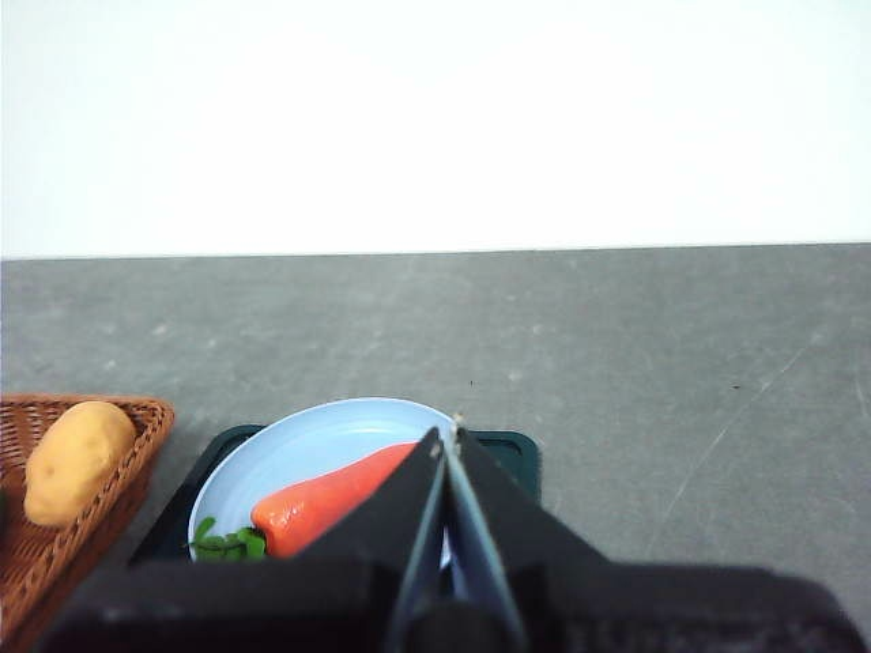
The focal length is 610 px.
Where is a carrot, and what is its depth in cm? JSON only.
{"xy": [301, 510], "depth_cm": 38.7}
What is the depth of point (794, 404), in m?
0.487
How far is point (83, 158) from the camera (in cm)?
81.5
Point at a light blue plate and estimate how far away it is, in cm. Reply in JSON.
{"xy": [321, 438], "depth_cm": 48.4}
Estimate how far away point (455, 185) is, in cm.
76.0
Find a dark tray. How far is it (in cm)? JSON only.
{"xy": [515, 452], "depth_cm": 46.7}
